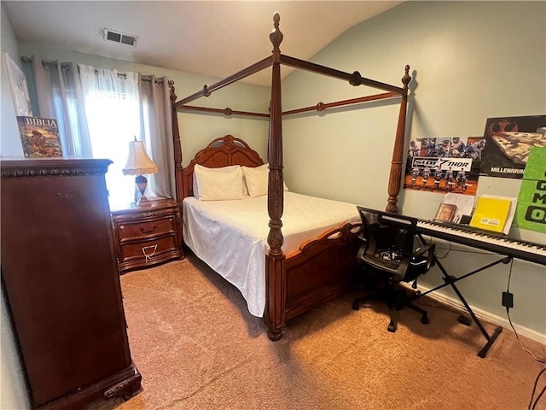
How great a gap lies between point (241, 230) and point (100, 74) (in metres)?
2.19

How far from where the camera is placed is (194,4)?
2115 millimetres

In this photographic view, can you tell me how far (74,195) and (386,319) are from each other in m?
2.19

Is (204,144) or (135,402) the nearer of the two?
(135,402)

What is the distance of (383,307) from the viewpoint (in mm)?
2164

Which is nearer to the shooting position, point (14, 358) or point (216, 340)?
point (14, 358)

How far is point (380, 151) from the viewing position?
8.58 ft

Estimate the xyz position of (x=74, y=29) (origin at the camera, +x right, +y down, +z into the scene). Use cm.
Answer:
(-170, -150, 216)

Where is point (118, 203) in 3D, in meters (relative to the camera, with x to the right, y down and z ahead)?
(-1.75, -0.01, 2.86)

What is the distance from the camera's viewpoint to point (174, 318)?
6.56 feet

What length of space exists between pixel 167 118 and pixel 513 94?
3.18 m

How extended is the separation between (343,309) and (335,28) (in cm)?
282

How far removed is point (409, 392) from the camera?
4.57 feet

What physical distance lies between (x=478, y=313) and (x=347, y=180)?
1.68 metres

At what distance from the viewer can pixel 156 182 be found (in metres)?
3.10

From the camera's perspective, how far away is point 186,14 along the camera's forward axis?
2205mm

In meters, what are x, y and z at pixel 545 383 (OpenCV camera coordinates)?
(1.57, 1.03, 1.46)

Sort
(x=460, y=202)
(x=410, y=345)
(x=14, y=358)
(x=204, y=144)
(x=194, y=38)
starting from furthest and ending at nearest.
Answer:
(x=204, y=144)
(x=194, y=38)
(x=460, y=202)
(x=410, y=345)
(x=14, y=358)

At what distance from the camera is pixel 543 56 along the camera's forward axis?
1646 mm

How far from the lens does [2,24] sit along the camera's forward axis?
5.65 feet

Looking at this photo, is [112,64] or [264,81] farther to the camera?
[264,81]

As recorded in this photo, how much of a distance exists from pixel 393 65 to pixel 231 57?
5.78 feet

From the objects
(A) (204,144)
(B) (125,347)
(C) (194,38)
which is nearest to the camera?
(B) (125,347)
